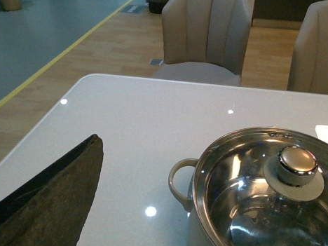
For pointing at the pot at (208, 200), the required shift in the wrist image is down.
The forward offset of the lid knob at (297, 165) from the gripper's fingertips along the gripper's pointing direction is fifteen centimetres.
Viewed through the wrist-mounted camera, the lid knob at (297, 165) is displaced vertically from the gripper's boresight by sixteen centimetres down.
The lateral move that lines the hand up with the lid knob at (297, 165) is eleven centimetres to the right.
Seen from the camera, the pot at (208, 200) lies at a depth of thirty-five centimetres.
